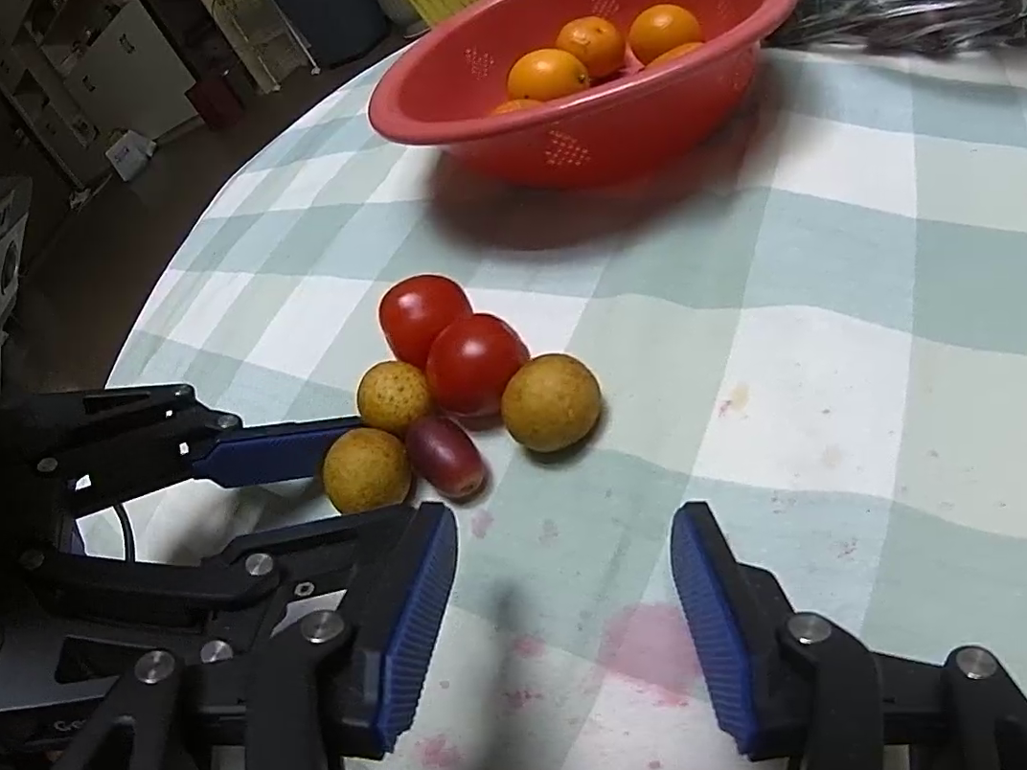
I need to know whether the small round yellow-brown fruit located at (549, 405) is narrow enough for fingers that open to 4 centimeters. Is it?
A) Yes
B) No
Answer:
A
Image-space vertical direction of the red colander bowl located at (618, 128) relative to the small round yellow-brown fruit located at (549, 405): up or down?
A) up
B) down
Answer:
A
Judging by the image, which way, down or up, should the smooth orange located at (666, 25) go to reach the small round yellow-brown fruit located at (549, 405)?
A) down
B) up
Answer:
A
